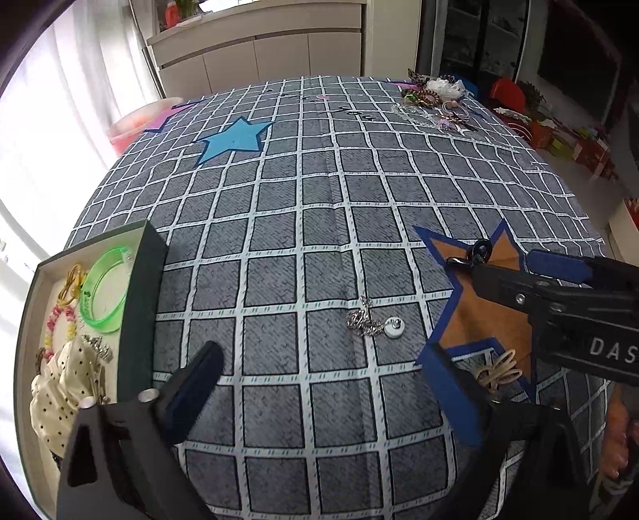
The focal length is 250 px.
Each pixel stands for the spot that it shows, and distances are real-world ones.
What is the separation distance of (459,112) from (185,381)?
0.52 metres

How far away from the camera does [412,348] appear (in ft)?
0.45

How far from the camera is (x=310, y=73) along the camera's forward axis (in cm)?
105.6

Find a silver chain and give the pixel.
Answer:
(374,322)

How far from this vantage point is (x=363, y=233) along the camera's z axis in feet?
0.59

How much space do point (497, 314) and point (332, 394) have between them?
12.7 cm

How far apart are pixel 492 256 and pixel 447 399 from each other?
141mm

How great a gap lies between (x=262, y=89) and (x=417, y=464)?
23.60 inches

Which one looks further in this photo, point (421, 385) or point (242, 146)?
point (242, 146)

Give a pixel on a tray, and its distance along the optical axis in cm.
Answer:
[138,304], 13.1 cm

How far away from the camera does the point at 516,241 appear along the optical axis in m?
0.18

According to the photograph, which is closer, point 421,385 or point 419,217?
point 421,385

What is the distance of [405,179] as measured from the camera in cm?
21.6

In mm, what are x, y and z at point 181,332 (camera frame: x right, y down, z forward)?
(-95, 40, 144)

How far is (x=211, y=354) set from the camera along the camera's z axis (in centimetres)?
9.6

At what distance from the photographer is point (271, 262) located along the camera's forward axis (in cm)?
16.9

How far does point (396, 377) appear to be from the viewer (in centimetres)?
12.7

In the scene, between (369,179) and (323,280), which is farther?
(369,179)

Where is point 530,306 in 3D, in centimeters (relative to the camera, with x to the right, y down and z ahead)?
(9.4, 1.5, 8.1)
